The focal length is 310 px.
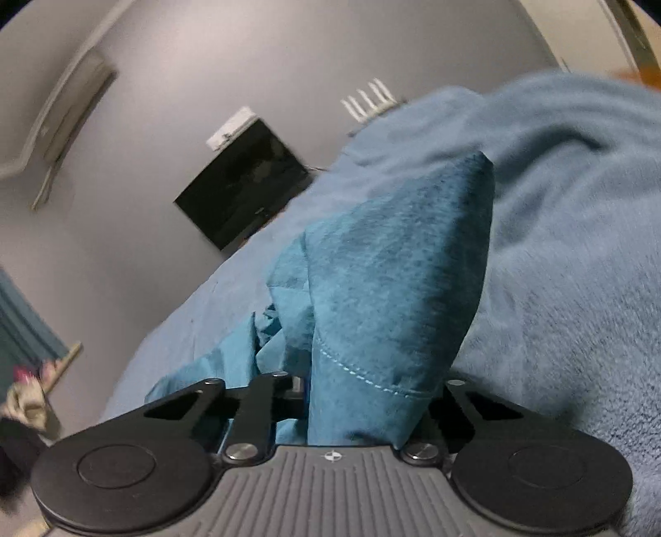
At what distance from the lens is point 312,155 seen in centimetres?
176.5

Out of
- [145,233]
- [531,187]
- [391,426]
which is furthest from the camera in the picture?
[145,233]

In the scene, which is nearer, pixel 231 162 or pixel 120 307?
pixel 231 162

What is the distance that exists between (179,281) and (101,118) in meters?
1.490

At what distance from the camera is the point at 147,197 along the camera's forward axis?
1880mm

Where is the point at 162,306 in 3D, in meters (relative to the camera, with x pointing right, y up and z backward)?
(-1.423, -0.160, -2.295)

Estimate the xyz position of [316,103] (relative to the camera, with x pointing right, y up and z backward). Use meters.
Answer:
(-0.103, 1.106, -1.615)

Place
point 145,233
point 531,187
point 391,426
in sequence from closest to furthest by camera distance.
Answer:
point 391,426 < point 531,187 < point 145,233

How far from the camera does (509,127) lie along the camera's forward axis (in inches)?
10.21

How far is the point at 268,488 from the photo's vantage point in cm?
4.6

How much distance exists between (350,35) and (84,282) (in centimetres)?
269.7

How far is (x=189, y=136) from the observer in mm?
1699

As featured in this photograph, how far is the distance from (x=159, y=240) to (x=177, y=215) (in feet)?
0.865

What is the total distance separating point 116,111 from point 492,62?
8.675ft

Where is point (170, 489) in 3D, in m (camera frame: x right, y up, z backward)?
(-0.029, -0.036, -0.040)

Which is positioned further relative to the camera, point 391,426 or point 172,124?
point 172,124

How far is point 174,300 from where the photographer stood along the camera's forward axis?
2265 millimetres

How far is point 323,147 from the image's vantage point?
1.742 metres

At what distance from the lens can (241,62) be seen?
1481 mm

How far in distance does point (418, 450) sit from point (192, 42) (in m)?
2.317

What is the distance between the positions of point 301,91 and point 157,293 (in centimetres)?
186.8

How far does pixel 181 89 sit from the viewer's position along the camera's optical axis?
1.542m

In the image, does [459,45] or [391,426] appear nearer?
[391,426]
